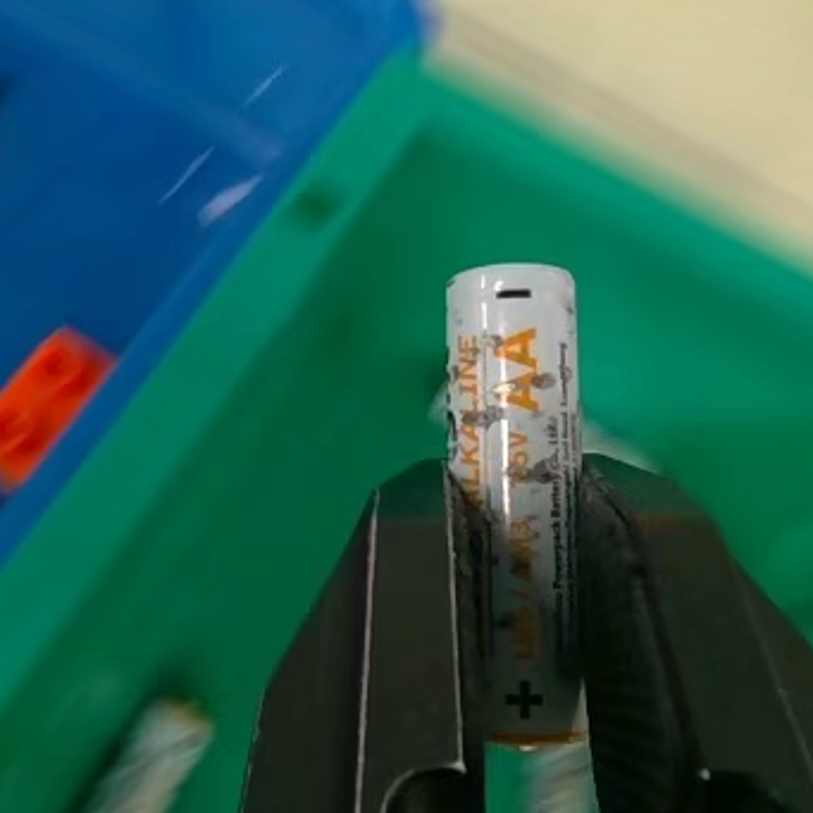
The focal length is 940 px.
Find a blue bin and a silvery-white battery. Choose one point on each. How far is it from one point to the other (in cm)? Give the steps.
Blue bin: at (118, 153), depth ~ 22.8 cm
Silvery-white battery: at (516, 423), depth ~ 9.1 cm
Difference in the image plane ~ 10.1 cm
Depth difference = 22.8 - 9.1 = 13.7 cm
Distance = sqrt(difference in the image plane**2 + depth difference**2) = sqrt(10.1**2 + 13.7**2) = 17.0 cm
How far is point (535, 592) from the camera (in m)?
0.088
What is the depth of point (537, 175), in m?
0.157
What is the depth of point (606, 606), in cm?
7.6
